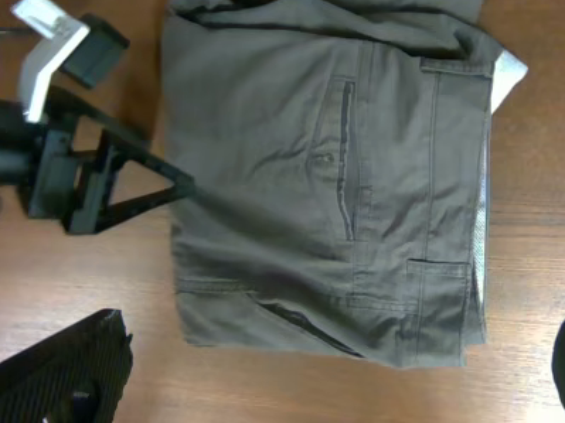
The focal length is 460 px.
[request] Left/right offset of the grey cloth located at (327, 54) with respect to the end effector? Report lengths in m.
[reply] Left: 0.013 metres.
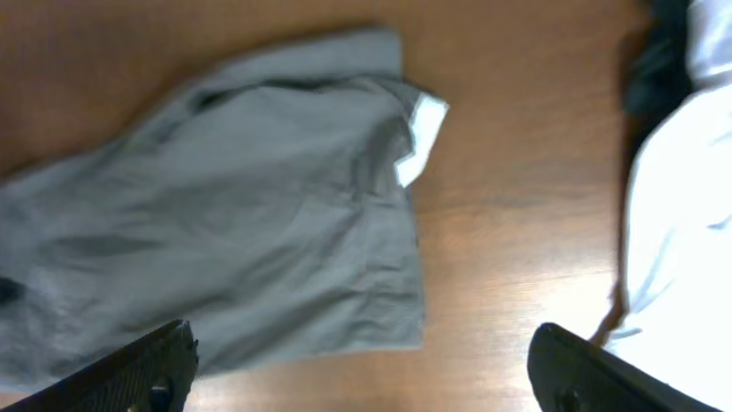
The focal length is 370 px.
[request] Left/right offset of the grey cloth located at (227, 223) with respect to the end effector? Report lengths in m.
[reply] Left: 0.148 metres.
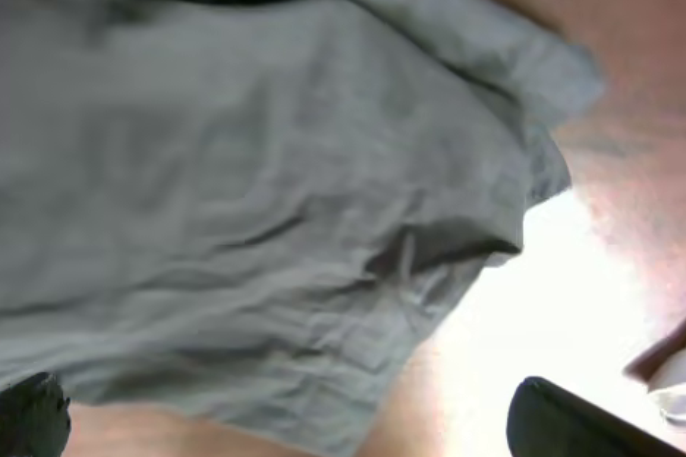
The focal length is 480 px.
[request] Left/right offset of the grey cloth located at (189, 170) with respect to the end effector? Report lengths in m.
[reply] Left: 0.060 metres.
